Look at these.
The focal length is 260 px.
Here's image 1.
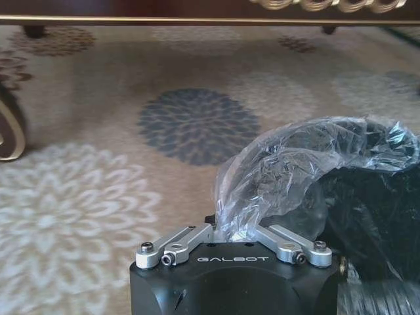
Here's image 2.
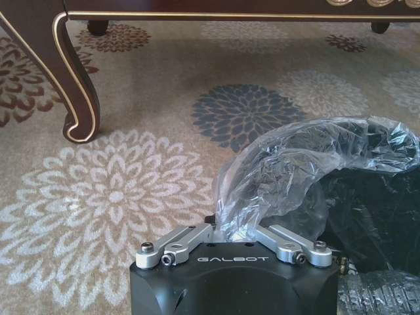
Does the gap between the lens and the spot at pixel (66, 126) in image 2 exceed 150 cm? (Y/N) N
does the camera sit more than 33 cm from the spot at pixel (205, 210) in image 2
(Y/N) Y
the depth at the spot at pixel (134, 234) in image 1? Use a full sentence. The range from the camera to the spot at pixel (134, 234) in image 1 is 52.4 cm.
